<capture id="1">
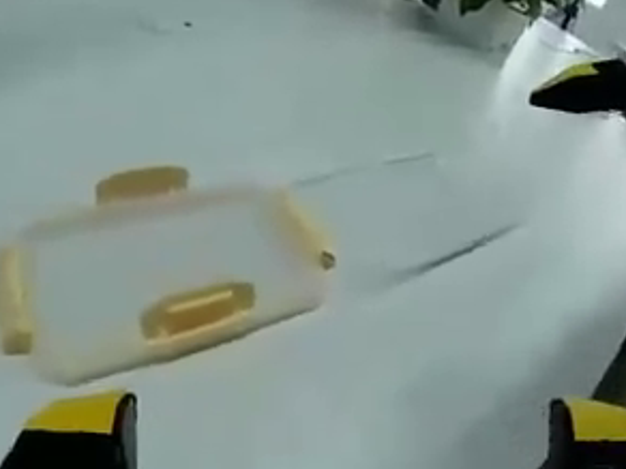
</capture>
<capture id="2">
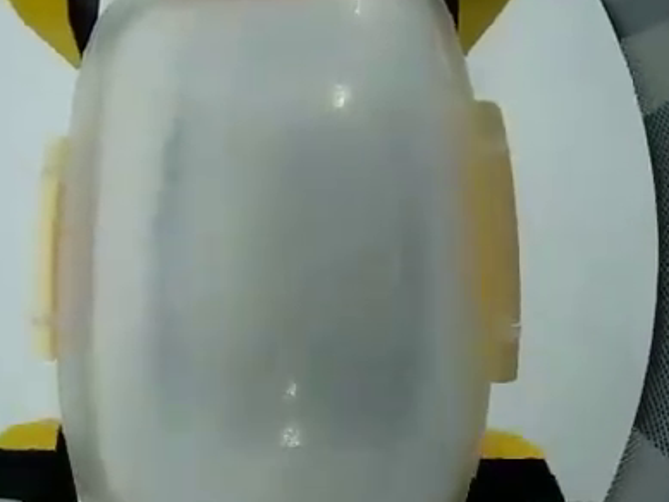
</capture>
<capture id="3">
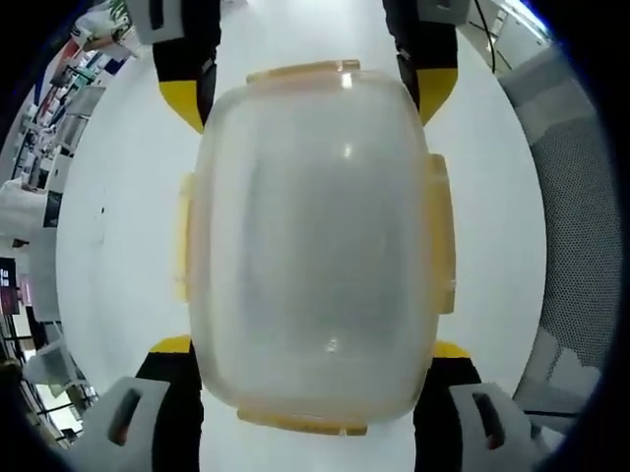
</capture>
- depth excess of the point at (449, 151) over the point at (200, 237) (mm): 54
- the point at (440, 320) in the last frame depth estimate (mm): 128
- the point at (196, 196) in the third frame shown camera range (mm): 82
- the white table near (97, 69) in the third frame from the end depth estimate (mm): 403
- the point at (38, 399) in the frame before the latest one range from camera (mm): 138
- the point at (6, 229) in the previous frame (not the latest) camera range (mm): 147
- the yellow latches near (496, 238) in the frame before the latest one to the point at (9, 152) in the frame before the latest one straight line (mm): 251
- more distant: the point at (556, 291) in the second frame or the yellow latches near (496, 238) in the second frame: point at (556, 291) in the second frame
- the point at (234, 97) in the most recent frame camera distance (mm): 87
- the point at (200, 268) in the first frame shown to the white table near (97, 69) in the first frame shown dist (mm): 276
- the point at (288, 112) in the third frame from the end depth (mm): 427
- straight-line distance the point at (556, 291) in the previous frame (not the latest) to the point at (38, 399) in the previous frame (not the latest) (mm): 271
